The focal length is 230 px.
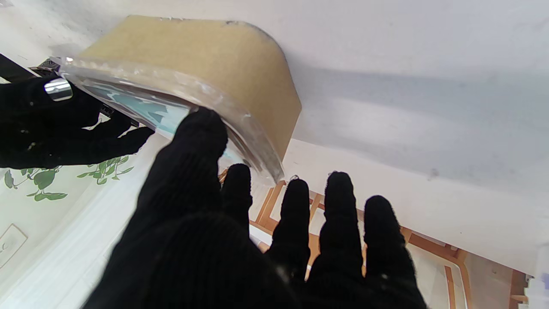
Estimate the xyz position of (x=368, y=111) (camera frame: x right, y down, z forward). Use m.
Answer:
(0.061, -0.027, 0.152)

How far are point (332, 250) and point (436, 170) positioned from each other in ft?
0.397

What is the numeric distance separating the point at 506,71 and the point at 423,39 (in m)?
0.035

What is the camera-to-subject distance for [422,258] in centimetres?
42.6

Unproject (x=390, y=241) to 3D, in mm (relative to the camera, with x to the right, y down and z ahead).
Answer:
(56, 43, 113)

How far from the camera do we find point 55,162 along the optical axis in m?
0.216

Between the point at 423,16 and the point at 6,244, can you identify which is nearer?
the point at 423,16

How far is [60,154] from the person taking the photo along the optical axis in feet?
0.710

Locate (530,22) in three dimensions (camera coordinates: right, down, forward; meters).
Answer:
(0.086, -0.044, 0.076)

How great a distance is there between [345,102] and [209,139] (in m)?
0.102

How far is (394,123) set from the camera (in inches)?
5.96

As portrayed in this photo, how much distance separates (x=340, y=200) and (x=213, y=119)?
8.3 centimetres

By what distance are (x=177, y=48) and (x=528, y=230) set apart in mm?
307

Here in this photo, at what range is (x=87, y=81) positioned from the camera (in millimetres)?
153

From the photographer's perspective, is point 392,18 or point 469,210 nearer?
point 392,18

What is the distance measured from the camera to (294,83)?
0.159 m

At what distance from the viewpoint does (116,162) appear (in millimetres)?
713

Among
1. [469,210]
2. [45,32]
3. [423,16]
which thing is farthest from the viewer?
[45,32]

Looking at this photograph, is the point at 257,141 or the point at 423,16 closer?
the point at 423,16

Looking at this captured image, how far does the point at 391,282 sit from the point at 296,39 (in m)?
0.124

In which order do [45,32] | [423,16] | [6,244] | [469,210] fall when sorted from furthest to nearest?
[6,244] → [45,32] → [469,210] → [423,16]

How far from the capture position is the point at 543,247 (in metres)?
0.209

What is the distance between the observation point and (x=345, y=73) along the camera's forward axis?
13.2 centimetres
